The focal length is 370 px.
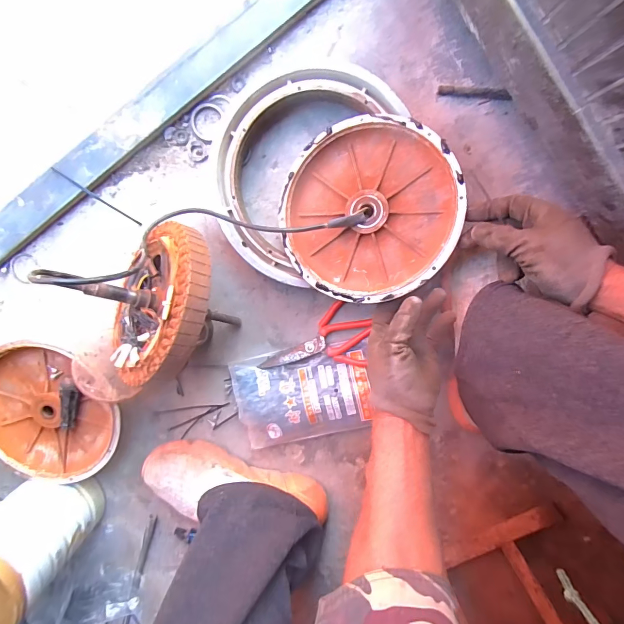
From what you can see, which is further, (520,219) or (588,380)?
(520,219)

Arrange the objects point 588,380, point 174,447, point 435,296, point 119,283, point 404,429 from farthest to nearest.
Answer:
point 174,447, point 119,283, point 435,296, point 404,429, point 588,380

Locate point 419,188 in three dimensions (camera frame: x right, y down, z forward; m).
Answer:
(0.128, -0.147, 0.436)

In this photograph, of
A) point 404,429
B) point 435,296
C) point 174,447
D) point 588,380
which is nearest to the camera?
point 588,380

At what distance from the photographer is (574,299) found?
346 millimetres

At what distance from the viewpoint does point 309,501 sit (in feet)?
1.77

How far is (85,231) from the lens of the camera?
51.1cm

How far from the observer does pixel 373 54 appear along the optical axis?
457mm

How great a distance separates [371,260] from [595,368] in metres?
0.26

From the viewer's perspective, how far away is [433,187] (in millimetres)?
430

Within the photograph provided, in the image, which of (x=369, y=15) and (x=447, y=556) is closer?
(x=369, y=15)

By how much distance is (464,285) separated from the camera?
46.5 centimetres

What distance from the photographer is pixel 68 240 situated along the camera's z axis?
1.701 ft

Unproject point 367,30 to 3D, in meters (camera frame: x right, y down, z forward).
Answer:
(0.068, -0.346, 0.452)

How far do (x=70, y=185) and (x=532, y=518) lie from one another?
2.708 ft

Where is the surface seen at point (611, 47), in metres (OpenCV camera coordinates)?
(0.257, -0.227, 0.316)

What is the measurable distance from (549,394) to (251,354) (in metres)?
0.37

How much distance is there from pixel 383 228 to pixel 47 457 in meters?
0.59

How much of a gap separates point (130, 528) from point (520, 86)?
0.83 meters

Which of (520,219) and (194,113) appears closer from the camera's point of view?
(520,219)

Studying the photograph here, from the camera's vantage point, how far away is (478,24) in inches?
16.02

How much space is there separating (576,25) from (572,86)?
5.8 centimetres

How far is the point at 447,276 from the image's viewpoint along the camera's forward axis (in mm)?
496
